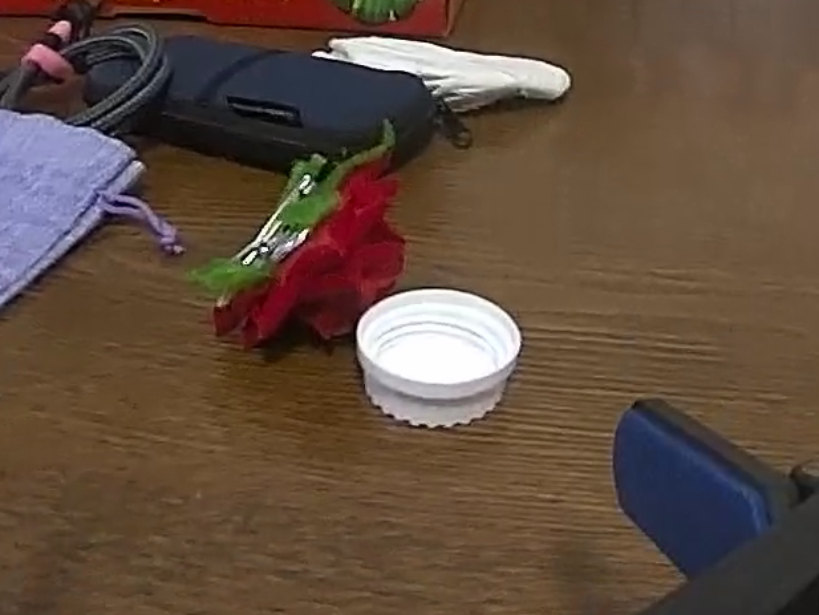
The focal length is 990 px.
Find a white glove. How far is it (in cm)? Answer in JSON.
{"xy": [467, 81], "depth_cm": 40.1}
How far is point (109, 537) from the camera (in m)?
0.205
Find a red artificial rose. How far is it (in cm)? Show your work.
Position in the image: (349, 261)
Edge pixels: (256, 346), (386, 215)
Apparent span = √((386 − 256)² + (346 − 215)²) = 185 px
Actual span ≈ 4.8 cm
Distance = focal length × actual span / apparent span = 990 × 4.8 / 185 = 25.7 cm
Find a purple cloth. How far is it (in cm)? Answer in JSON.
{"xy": [3, 195], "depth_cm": 33.0}
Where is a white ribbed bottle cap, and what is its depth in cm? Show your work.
Position in the image: (438, 351)
Edge pixels: (359, 357), (517, 357)
Apparent span = 517 − 359 = 158 px
Actual span ≈ 3.9 cm
Distance = focal length × actual span / apparent span = 990 × 3.9 / 158 = 24.4 cm
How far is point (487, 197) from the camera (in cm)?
34.7
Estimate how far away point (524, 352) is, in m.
0.263
